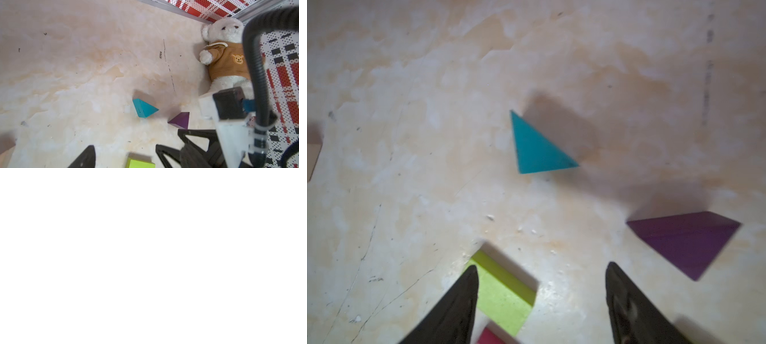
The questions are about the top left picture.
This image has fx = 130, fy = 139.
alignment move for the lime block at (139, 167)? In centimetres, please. right: 0.3 cm, then down: 16.9 cm
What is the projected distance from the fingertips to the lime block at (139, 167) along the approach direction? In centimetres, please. approximately 9.0 cm
